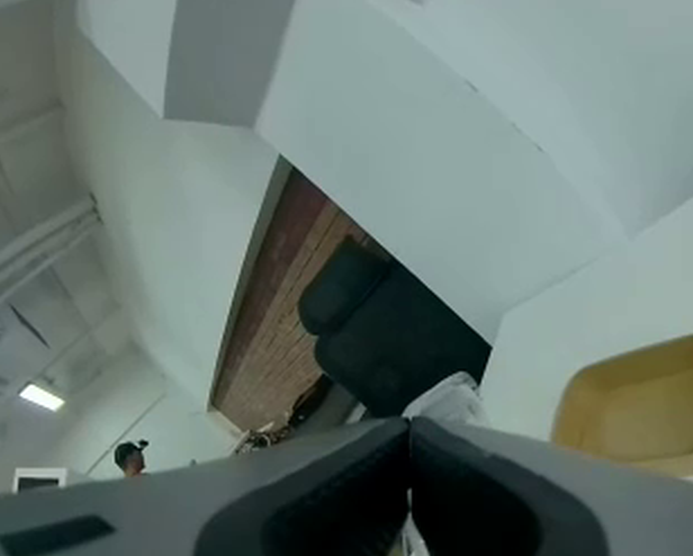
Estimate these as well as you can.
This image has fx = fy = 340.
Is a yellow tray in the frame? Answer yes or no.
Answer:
Yes
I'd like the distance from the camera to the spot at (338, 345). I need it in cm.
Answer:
108 cm.
